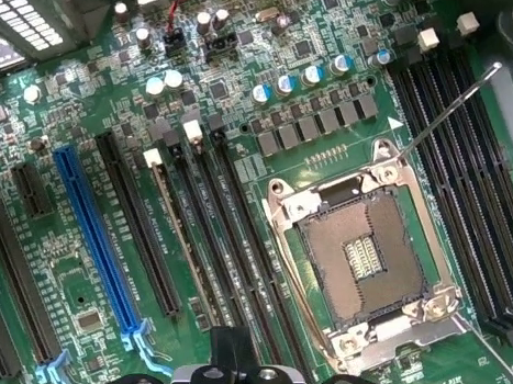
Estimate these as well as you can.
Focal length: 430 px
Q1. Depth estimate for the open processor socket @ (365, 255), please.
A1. The open processor socket @ (365, 255) is at a depth of 214 mm.

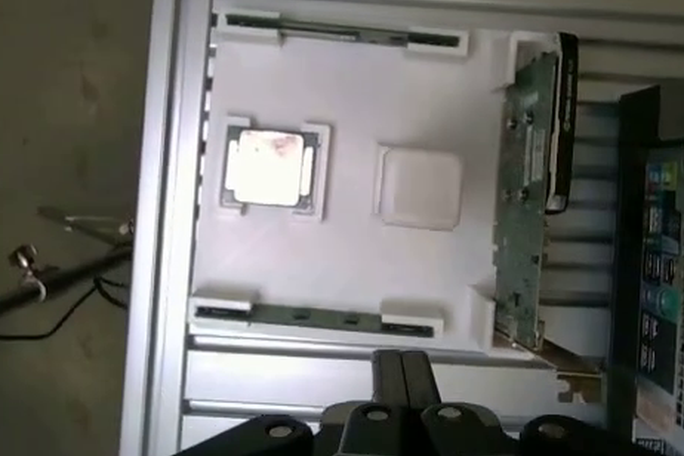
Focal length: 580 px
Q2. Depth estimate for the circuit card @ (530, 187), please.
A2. The circuit card @ (530, 187) is at a depth of 294 mm.

